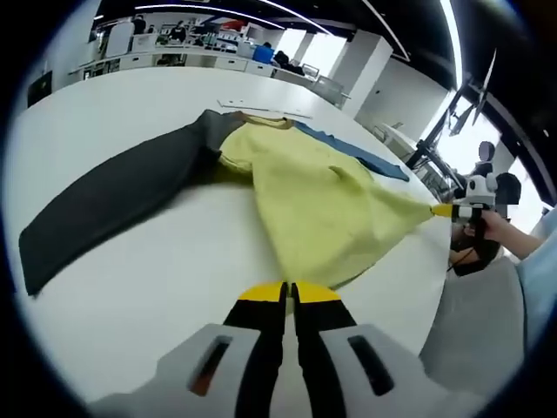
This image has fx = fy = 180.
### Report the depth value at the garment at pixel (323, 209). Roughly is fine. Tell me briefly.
Depth: 182 millimeters.

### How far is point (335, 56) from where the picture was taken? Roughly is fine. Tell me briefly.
3766 millimeters.

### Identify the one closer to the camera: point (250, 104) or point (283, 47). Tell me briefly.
Looks like point (250, 104).

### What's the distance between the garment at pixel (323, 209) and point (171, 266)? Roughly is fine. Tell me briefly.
It's about 150 millimeters.

